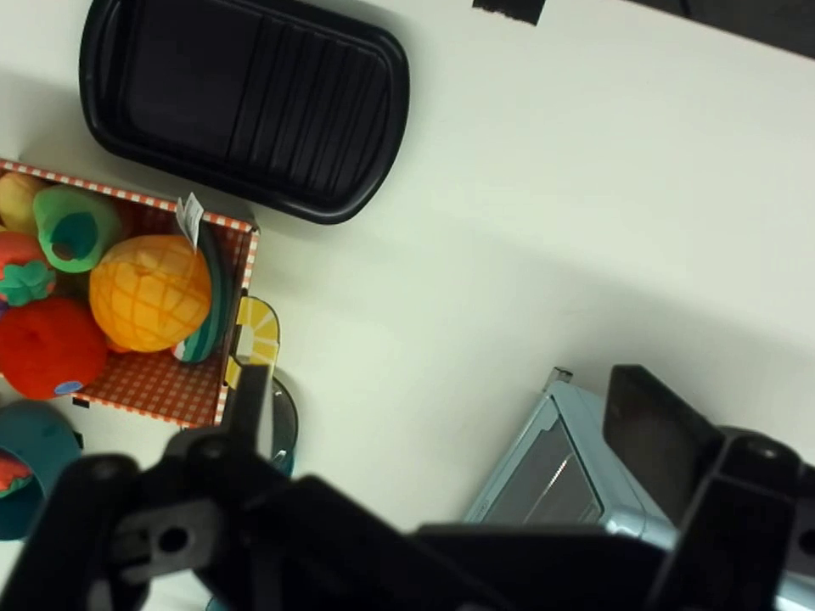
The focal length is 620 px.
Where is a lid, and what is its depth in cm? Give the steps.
Pixel: (246, 92)
Opposite edges: (83, 37), (400, 142)
Apparent span = √((400 - 83)² + (142 - 37)²) = 334 px
True span ≈ 25.8 cm
Depth = focal length · true span / apparent span = 620 · 25.8 / 334 = 47.9 cm
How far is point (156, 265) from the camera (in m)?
0.431
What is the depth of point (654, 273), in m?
0.508
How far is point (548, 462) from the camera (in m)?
0.488
